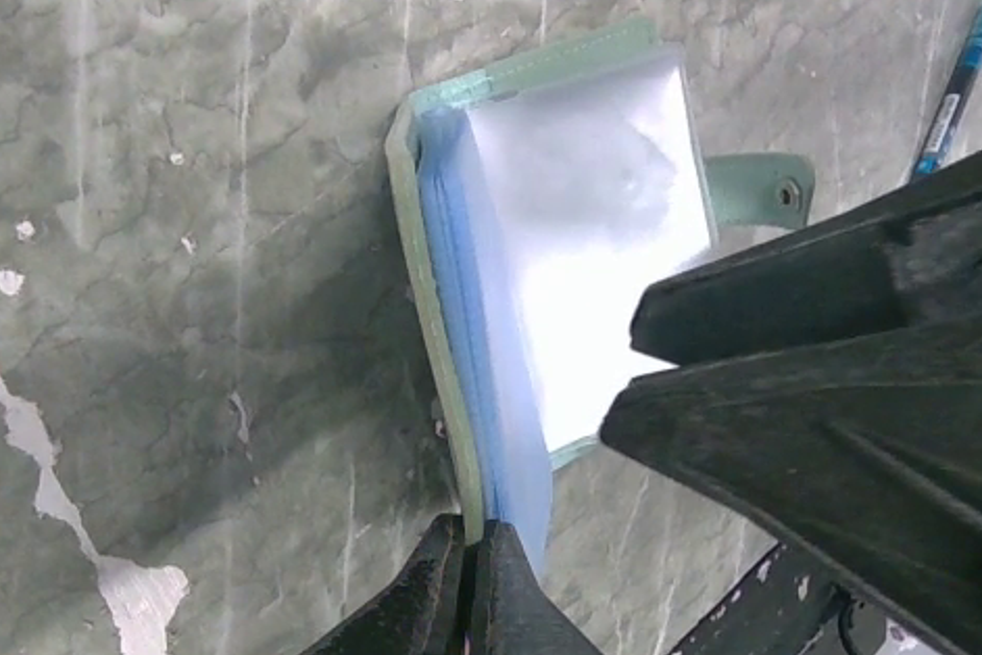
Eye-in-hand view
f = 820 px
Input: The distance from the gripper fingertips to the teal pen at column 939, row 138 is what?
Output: 31.2 cm away.
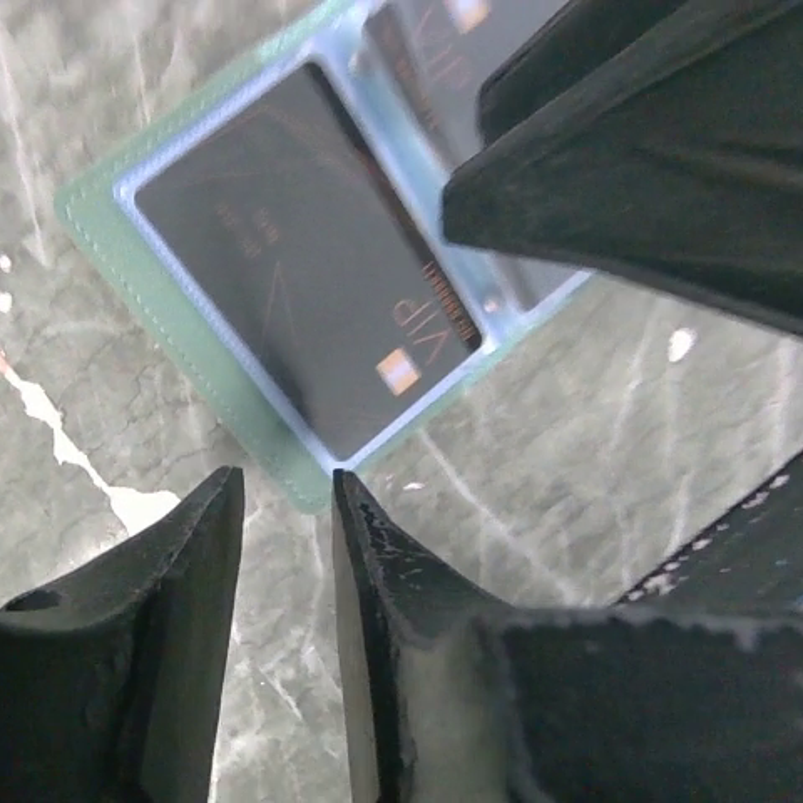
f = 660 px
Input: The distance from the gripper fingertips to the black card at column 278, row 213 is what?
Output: 6.7 cm away.
